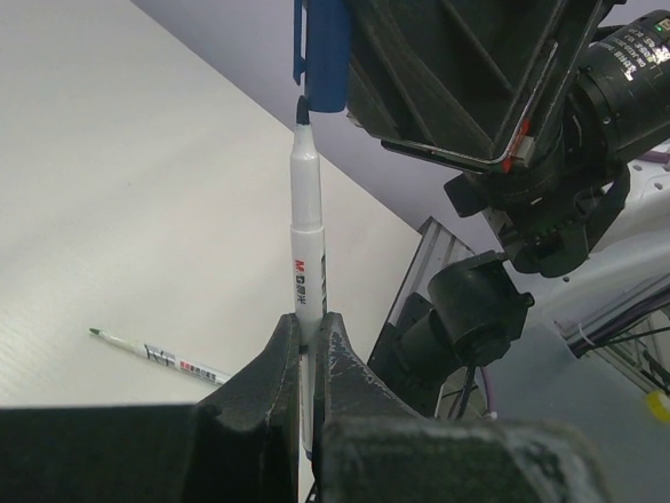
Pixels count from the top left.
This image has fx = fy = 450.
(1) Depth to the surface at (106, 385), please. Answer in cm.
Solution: 31.2 cm
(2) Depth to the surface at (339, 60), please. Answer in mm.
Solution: 108 mm
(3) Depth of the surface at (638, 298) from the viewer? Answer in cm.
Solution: 62.2 cm
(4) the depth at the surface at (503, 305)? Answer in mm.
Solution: 379 mm
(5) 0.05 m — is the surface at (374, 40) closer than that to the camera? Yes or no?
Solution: no
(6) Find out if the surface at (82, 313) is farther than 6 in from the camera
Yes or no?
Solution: yes
